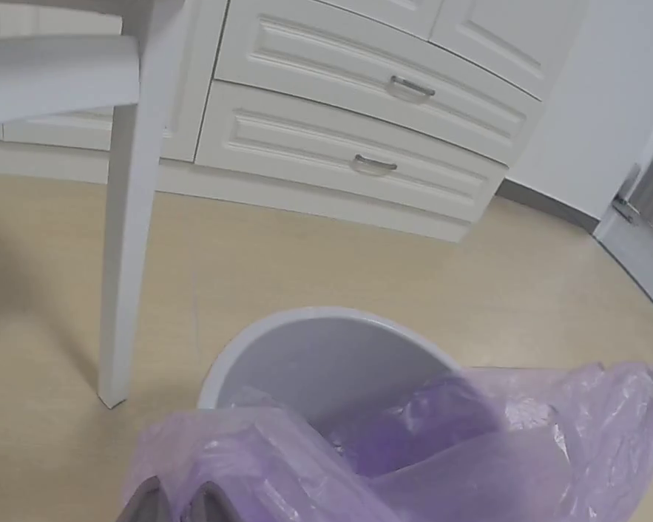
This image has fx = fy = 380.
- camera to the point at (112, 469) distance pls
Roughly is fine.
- 32 cm
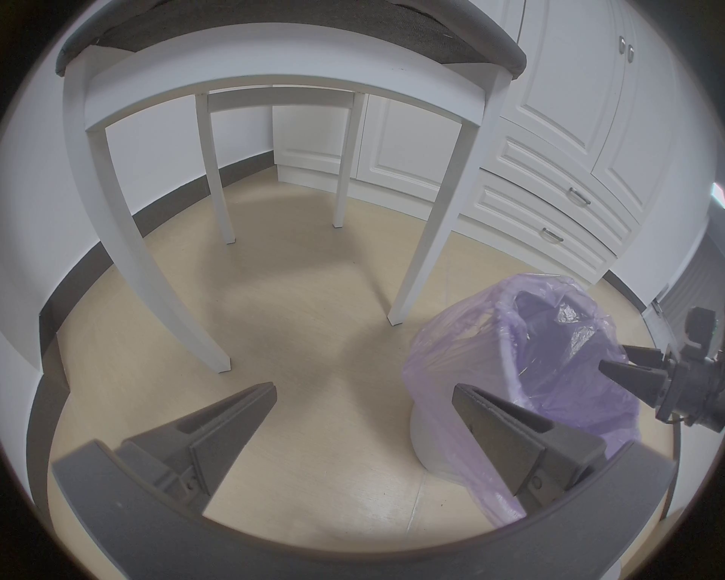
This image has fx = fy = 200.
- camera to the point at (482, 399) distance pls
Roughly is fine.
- 7 cm
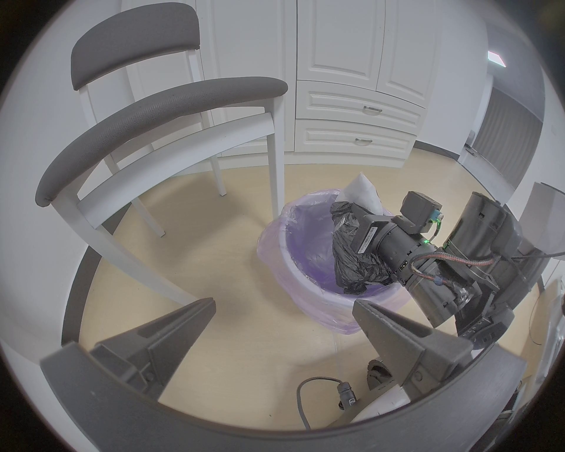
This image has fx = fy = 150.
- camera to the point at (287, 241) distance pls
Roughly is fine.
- 24 cm
